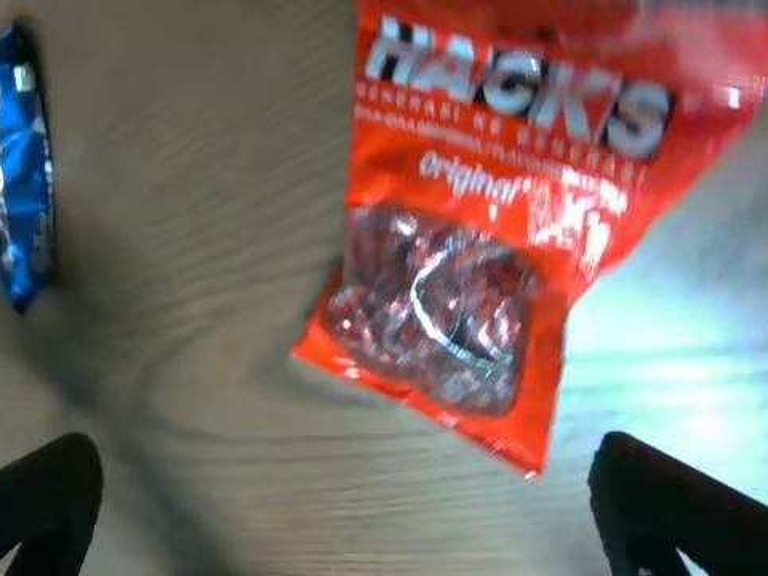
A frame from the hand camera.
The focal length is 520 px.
Query: Which object has less sideways clearance from the picture's left border, the blue packet near [8, 160] or the red packet near [472, 240]?
Options: the red packet | the blue packet
Result: the blue packet
Query: If the arm must approach the blue packet near [8, 160] from the side without crossing over the red packet near [472, 240] in the image, should it come from the right or left?
Options: right | left
Result: left
Query: Comparing closeness to the camera, which of these claims is accurate: the blue packet near [8, 160] is nearer or the red packet near [472, 240] is nearer?
Options: the red packet is nearer | the blue packet is nearer
Result: the red packet is nearer
